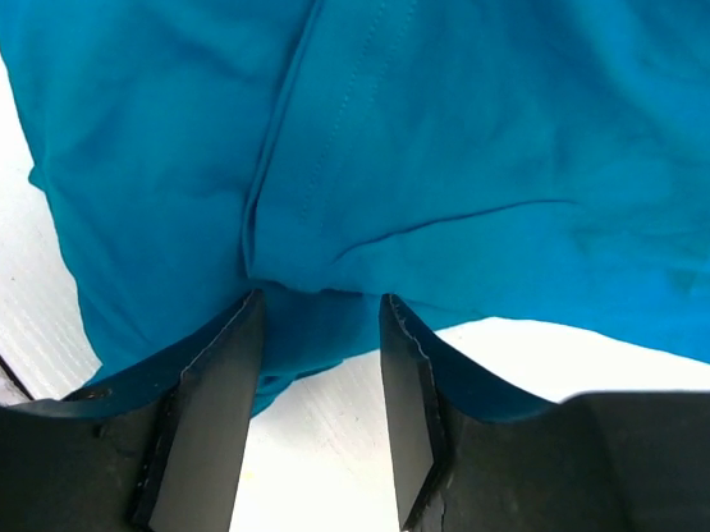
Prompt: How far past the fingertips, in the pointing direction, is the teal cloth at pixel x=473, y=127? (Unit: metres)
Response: That'd be 0.03 m.

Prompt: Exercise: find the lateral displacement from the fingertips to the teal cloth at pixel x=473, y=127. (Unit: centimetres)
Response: 4 cm right, approximately.

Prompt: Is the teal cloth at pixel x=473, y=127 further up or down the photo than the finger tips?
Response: In the photo, the teal cloth at pixel x=473, y=127 appears further up.

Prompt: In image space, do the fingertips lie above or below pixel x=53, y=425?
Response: The fingertips appear above pixel x=53, y=425 in the image.

